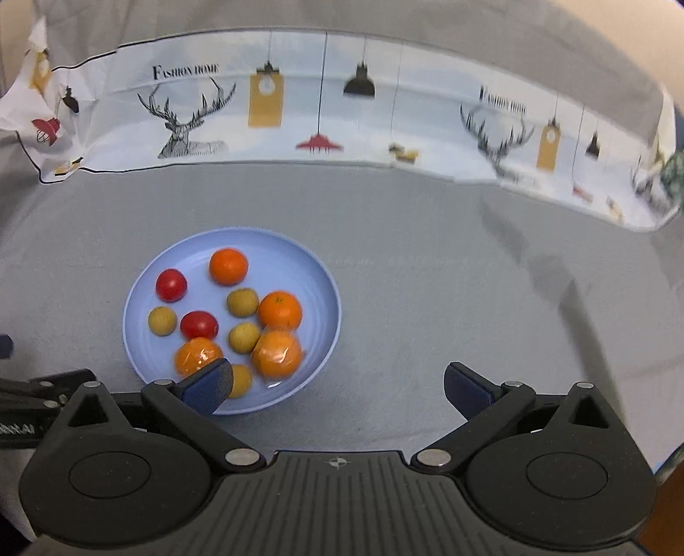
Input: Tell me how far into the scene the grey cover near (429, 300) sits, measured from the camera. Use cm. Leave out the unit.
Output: 33.5
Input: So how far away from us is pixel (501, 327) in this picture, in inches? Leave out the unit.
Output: 12.7
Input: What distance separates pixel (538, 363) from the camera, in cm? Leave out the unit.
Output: 29.7
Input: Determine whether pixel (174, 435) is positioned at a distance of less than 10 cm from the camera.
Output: Yes
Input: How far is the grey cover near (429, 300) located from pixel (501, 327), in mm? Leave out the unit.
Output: 89
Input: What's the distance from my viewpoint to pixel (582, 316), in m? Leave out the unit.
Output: 0.328
